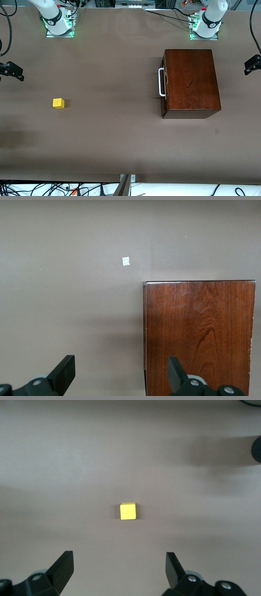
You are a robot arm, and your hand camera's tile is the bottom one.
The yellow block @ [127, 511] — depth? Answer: 51.9 cm.
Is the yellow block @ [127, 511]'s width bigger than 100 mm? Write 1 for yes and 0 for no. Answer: 0
